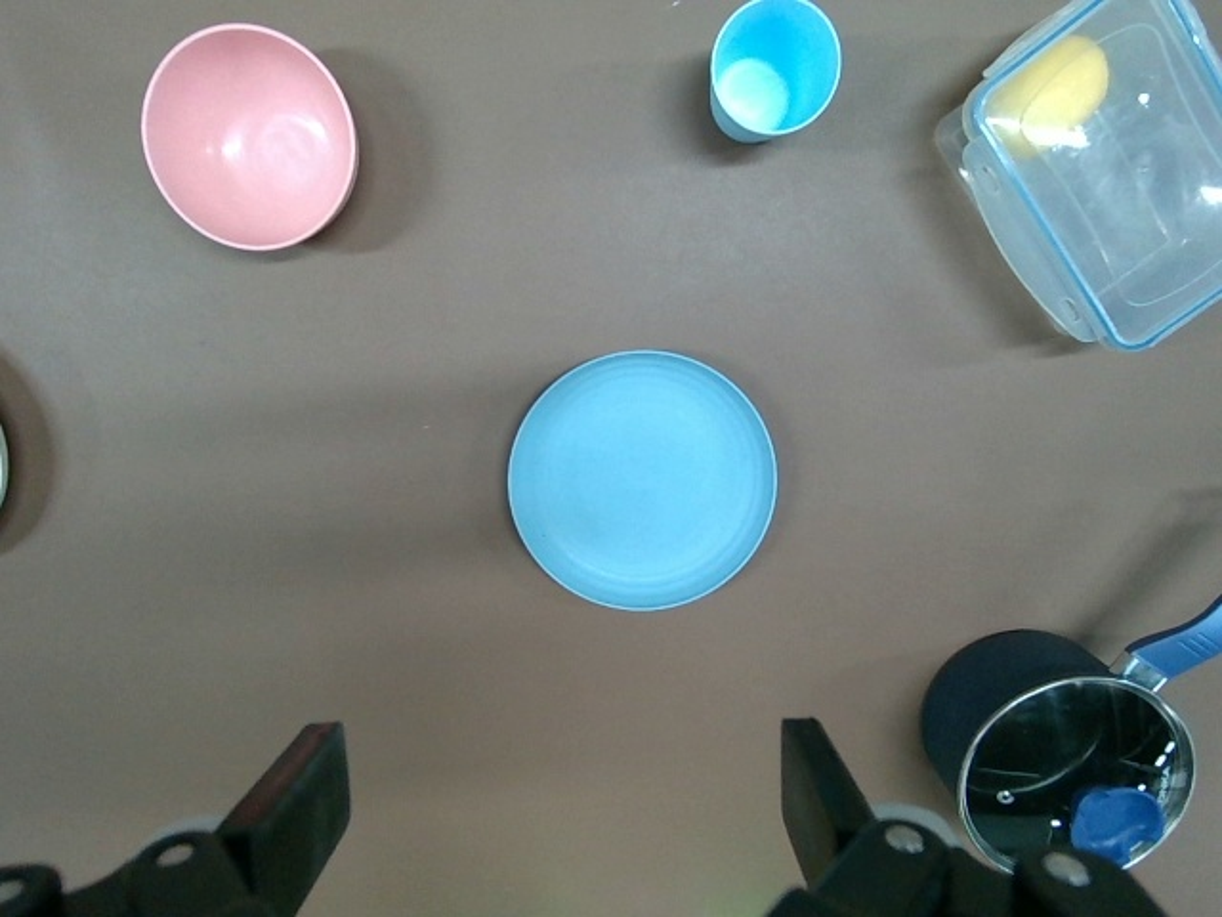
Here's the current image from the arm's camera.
Q: the light blue plate how wide
Answer in inches.
A: 8.1 inches
